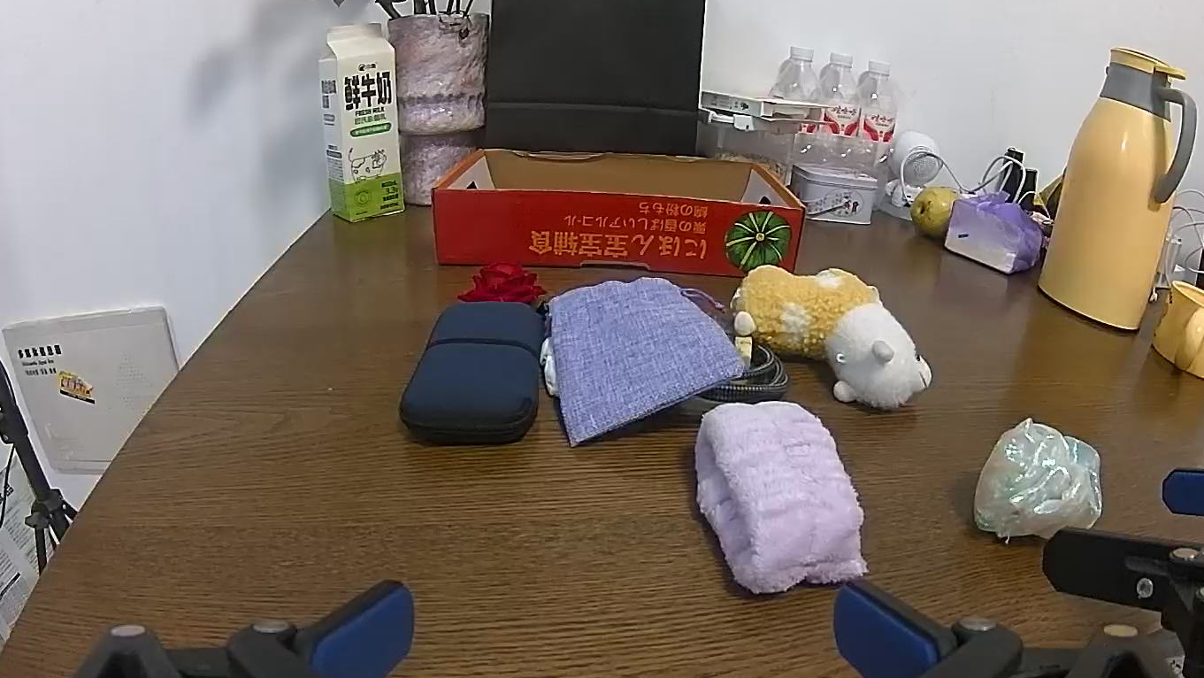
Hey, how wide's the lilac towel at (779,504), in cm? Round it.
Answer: That'd be about 7 cm.
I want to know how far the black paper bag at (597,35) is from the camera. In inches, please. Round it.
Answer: Roughly 27 in.
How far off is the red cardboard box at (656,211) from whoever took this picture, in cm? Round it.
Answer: Close to 54 cm.
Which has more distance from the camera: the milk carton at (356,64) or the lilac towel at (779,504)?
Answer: The milk carton is further.
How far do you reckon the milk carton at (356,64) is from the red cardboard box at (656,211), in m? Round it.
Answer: It comes to 0.39 m.
